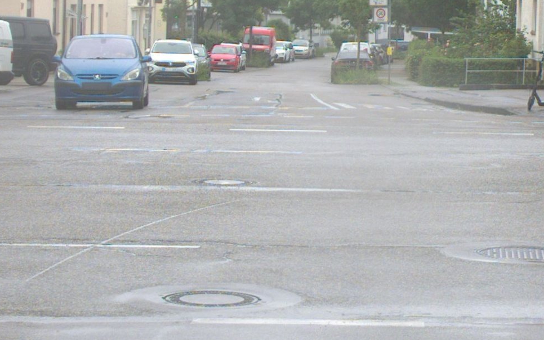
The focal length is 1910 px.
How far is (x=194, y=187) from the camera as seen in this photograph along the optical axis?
20740 mm

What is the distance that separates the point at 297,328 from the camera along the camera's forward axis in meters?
12.5

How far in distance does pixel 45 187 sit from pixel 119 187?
0.84m

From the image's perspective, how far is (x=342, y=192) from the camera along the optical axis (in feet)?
66.8

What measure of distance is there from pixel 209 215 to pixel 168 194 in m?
1.88

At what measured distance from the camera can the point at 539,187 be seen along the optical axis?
2097cm

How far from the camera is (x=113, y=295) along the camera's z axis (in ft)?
44.6

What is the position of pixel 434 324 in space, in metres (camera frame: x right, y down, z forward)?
(1.06, 1.00, 12.43)

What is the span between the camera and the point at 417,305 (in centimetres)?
1343

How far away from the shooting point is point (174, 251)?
15.7 metres

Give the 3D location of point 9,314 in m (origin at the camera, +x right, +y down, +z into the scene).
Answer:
(-1.78, 0.97, 12.99)

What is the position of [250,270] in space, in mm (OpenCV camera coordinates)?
(-170, 775, 14905)

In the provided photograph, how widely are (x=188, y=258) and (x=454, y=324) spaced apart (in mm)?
3370

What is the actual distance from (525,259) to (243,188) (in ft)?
17.5

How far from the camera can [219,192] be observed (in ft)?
66.0

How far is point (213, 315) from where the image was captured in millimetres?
12967

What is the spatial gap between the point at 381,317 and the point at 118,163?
10453 mm
